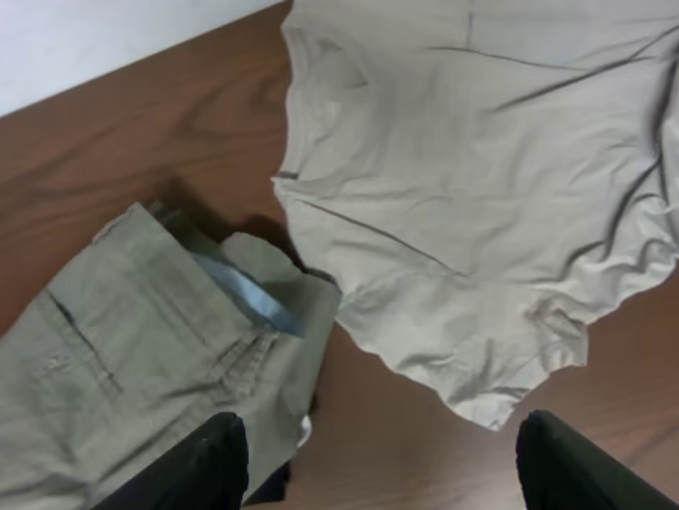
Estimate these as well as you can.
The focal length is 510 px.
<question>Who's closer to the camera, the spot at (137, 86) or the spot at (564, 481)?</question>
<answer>spot at (564, 481)</answer>
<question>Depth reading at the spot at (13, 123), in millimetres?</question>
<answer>610</answer>
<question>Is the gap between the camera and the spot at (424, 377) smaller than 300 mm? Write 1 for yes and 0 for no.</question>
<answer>0</answer>
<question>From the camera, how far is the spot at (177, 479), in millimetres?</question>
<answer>68</answer>
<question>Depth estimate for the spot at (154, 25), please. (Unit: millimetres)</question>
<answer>545</answer>
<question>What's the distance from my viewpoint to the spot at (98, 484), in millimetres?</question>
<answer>375</answer>
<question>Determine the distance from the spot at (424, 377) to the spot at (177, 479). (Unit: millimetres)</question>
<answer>415</answer>
